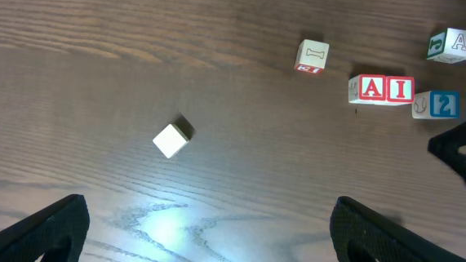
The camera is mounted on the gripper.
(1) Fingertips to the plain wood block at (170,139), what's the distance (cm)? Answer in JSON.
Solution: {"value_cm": 22.8}
